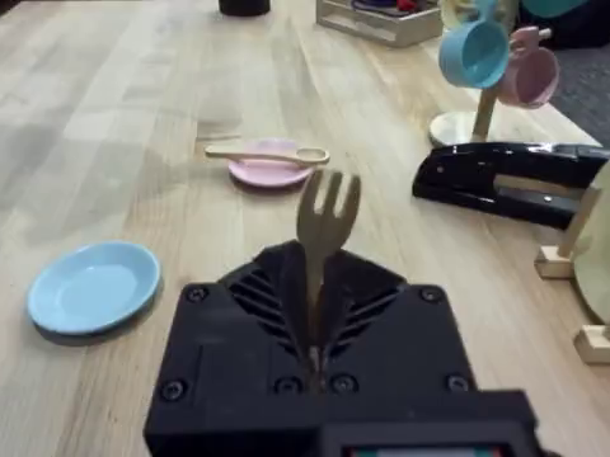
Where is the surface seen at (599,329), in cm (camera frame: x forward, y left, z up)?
(26.3, -16.8, -5.8)

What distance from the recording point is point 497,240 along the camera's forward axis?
0.348 m

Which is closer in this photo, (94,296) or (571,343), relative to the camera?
(571,343)

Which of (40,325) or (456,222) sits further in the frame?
(456,222)

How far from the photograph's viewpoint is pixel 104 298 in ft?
0.972

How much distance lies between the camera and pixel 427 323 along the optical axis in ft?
0.433

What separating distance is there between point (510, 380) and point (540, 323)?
0.052 m

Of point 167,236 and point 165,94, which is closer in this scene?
point 167,236

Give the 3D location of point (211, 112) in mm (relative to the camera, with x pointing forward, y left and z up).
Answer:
(516, 104, 129)

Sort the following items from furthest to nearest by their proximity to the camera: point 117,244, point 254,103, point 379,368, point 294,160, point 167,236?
1. point 254,103
2. point 294,160
3. point 167,236
4. point 117,244
5. point 379,368

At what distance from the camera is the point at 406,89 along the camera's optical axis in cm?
57.0

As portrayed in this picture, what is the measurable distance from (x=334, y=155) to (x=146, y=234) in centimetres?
19.0

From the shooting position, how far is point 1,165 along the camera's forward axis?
16.84 inches

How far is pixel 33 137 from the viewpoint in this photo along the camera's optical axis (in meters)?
0.469

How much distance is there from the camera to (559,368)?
0.261 meters

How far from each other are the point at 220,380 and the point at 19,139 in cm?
45.9

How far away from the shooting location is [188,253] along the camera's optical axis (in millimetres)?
336

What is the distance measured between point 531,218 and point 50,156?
0.430 meters

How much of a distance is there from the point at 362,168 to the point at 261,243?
13.6 centimetres

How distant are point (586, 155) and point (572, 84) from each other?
294.1 centimetres

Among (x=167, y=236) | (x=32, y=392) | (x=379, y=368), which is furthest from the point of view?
(x=167, y=236)

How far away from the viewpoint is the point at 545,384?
9.98 inches

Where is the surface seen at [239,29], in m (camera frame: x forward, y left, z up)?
(0.755, 0.107, 0.325)
